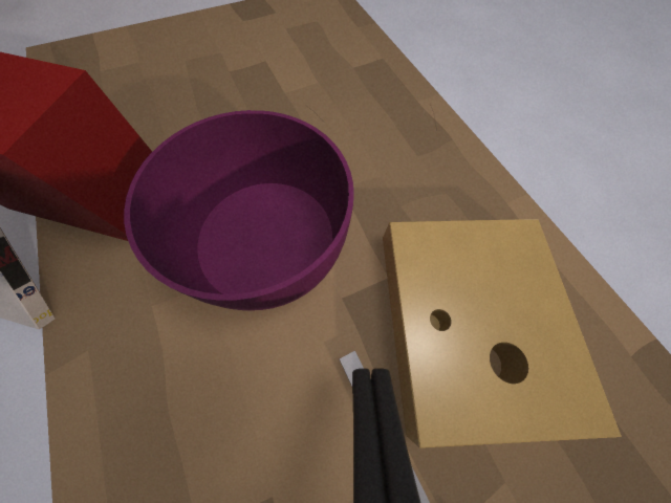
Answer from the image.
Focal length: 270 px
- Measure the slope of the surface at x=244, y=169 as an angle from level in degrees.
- 78°
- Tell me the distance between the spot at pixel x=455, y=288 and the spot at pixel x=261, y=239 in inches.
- 5 in
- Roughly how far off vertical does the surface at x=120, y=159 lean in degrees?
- 0°
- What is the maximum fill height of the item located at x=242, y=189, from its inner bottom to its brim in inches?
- 2 in
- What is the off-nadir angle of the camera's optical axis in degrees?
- 23°
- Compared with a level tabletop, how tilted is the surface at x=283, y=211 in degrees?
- 0°
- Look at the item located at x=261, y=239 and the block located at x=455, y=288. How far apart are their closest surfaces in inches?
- 1 in
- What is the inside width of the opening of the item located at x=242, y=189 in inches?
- 4 in
